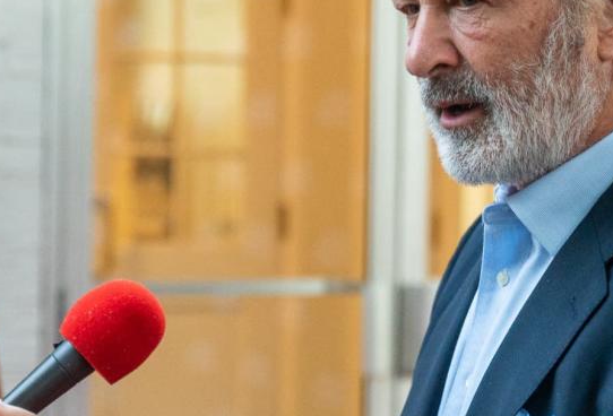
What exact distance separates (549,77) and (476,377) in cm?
33

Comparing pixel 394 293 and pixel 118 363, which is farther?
pixel 394 293

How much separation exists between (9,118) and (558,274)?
255 centimetres

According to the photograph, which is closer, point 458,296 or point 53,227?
point 458,296

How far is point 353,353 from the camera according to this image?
20.0ft

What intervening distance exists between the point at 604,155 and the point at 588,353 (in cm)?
24

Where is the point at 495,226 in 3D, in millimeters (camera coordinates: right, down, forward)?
(211, 21, 1562)

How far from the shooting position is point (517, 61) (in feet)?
4.81

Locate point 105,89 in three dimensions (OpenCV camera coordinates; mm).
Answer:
(-857, -505, 6055)

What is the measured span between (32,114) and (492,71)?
95.3 inches

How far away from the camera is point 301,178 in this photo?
20.9 ft

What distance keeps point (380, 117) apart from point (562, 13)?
2.63 metres

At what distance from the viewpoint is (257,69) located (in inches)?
250

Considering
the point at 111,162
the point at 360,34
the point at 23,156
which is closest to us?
the point at 23,156

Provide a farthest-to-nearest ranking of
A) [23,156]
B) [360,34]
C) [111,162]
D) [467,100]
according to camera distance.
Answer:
[111,162] → [360,34] → [23,156] → [467,100]

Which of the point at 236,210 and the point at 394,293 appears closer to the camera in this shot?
the point at 394,293

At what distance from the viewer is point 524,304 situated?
1.43 metres

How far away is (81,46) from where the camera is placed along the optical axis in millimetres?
3803

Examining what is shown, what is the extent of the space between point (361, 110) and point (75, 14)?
2.99ft

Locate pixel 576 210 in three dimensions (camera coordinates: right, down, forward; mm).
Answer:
(278, 3, 1447)

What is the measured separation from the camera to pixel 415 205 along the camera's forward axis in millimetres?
4126

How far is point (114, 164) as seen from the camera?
617 centimetres

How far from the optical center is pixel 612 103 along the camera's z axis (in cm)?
149
